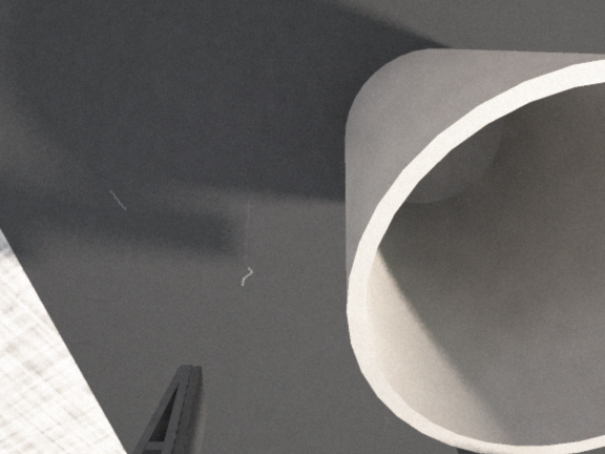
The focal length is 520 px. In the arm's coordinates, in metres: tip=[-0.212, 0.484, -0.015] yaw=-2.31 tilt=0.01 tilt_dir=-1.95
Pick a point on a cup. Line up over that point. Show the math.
Cup: at (489, 247)
Going straight down, the gripper lands at: (310, 262)
Offset right in the image ~ 0.050 m
Offset up in the image ~ 0.024 m
Image right, in the arm's axes = (cos(yaw), sin(yaw)) = (cos(-2.31), sin(-2.31)) = (-0.674, -0.739)
Image up, in the arm's axes = (-sin(yaw), cos(yaw)) = (0.739, -0.674)
Move = offset right * image right + offset up * image up = 0.050 * (-0.674, -0.739) + 0.024 * (0.739, -0.674) = (-0.016, -0.053) m
New position = tip + move = (-0.212, 0.484) + (-0.016, -0.053) = (-0.228, 0.431) m
Distance to move = sqrt((-0.016)**2 + (-0.053)**2) = 0.055 m
Lined up to begin with (within 0.02 m)? 0.055 >= 0.02, so no
